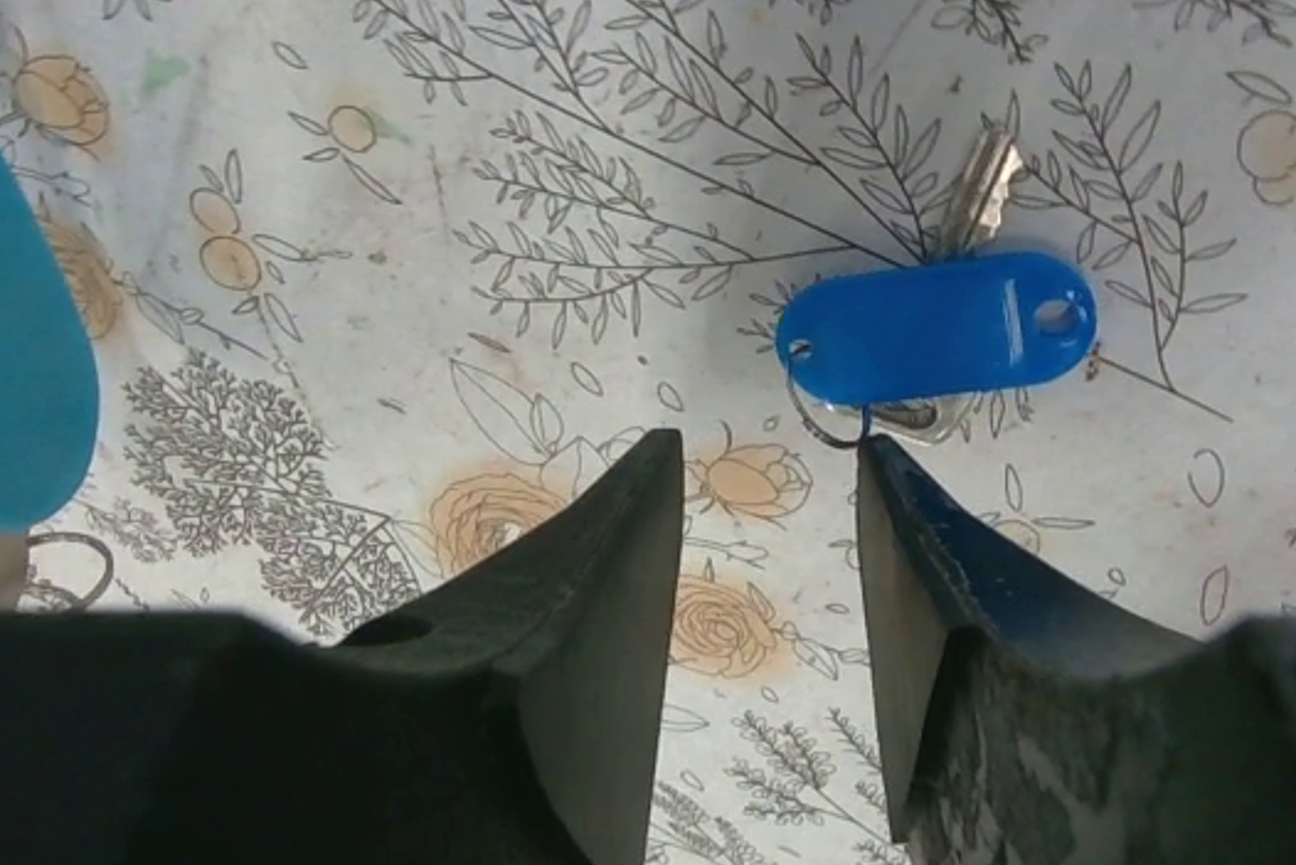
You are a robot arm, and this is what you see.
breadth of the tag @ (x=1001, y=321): 2.0 cm
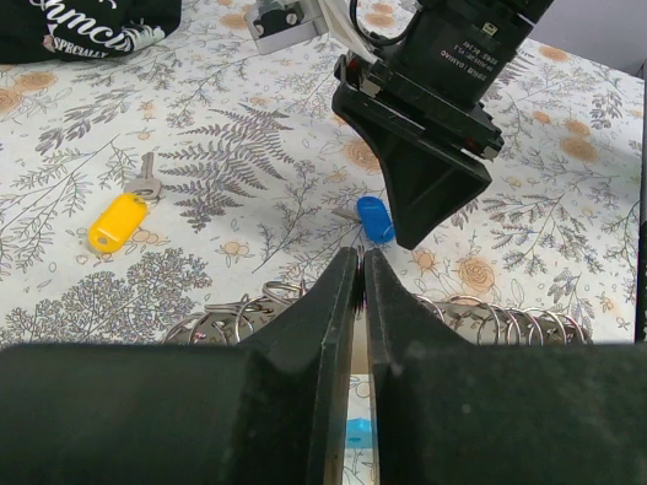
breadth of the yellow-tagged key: 2.2 cm
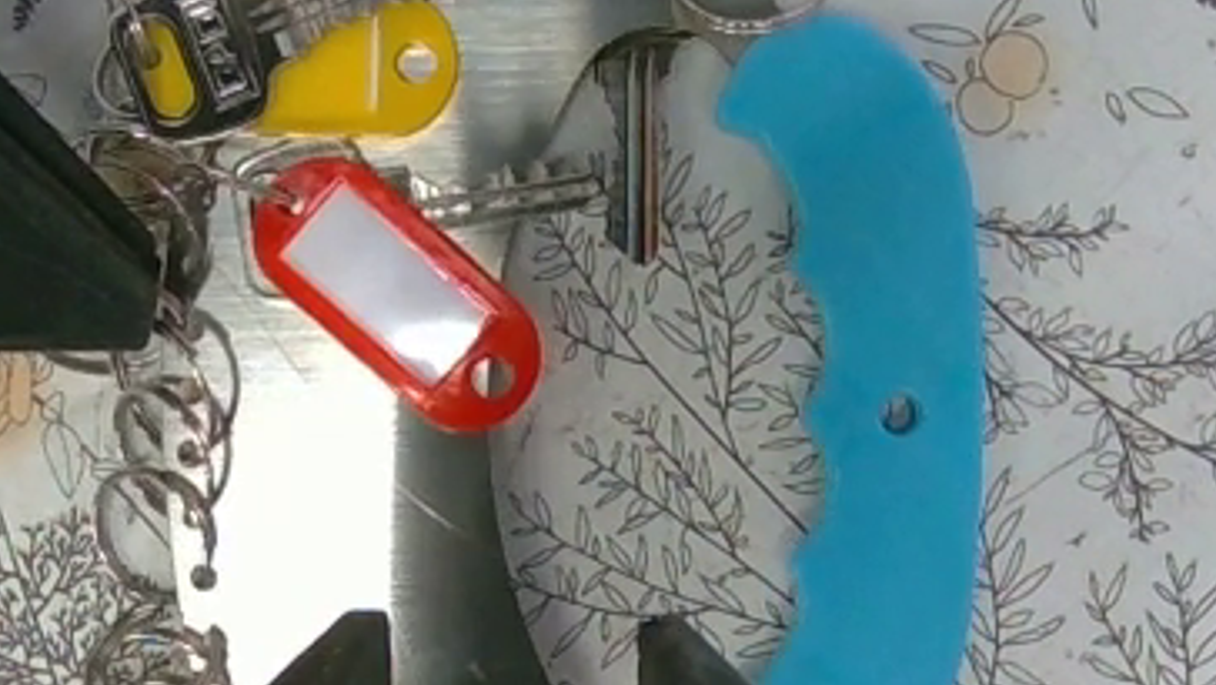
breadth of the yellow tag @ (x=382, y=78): 1.7 cm
